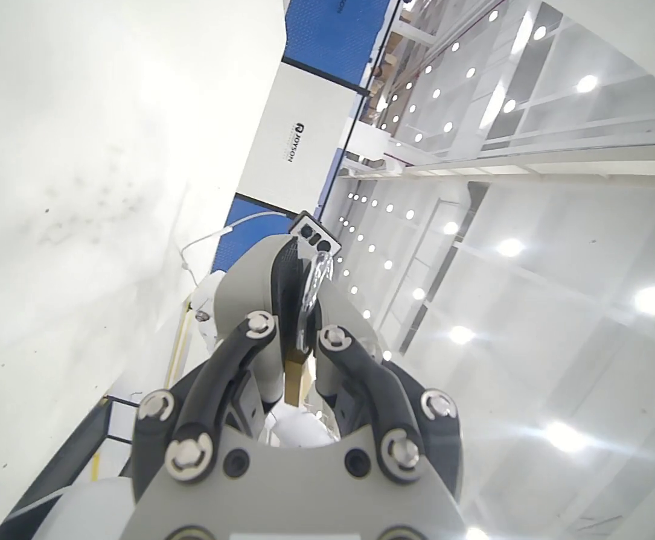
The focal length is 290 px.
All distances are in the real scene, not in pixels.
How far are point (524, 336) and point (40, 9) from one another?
929.8cm

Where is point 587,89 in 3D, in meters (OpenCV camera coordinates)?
(5.919, -4.090, 6.400)

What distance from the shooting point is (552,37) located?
748.2cm

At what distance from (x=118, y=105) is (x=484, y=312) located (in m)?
9.782

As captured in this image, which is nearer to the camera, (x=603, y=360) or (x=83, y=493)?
(x=83, y=493)

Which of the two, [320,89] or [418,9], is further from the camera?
[418,9]

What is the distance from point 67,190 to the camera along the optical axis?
0.154 meters

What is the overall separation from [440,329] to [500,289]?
222.7 cm

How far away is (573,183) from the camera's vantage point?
692.4 cm

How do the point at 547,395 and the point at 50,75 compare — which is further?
the point at 547,395

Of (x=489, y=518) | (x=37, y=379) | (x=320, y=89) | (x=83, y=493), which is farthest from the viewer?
(x=489, y=518)

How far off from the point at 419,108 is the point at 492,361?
906.0 cm

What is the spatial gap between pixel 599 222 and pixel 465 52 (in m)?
7.289

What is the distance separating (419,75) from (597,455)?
12.733 metres

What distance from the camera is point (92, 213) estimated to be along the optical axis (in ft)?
0.607

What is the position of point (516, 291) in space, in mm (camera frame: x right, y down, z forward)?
(5043, 580, 7979)

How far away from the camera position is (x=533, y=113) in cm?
760.5

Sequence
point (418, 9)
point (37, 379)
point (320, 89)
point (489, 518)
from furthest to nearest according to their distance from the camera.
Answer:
point (418, 9), point (489, 518), point (320, 89), point (37, 379)

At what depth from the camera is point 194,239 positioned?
485mm

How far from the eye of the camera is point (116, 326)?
30.3 cm

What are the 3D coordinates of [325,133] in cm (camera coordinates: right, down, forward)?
(-2.4, -145.2, 302.4)

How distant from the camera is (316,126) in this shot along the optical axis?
2.998 m

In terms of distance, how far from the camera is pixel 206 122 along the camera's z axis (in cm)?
33.3
